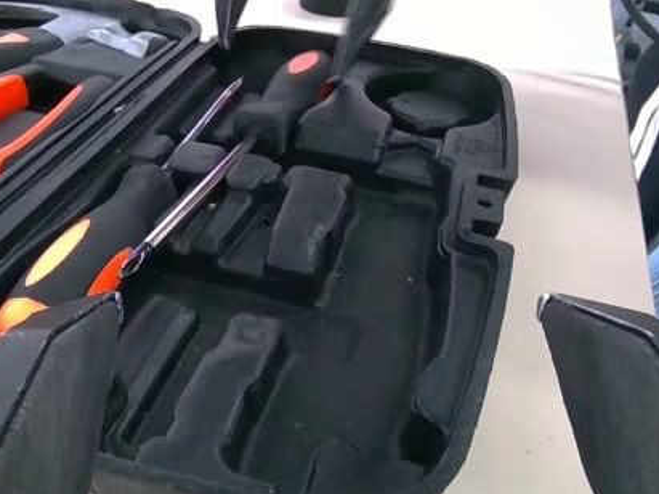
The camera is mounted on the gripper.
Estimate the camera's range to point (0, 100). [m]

About 0.246 metres

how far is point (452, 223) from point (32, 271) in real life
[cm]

About 12.5 centimetres

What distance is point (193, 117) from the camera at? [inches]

About 10.3 inches

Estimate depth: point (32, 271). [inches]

About 6.5 inches

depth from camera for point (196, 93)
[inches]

About 10.6 inches

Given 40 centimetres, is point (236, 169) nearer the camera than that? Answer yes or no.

Yes

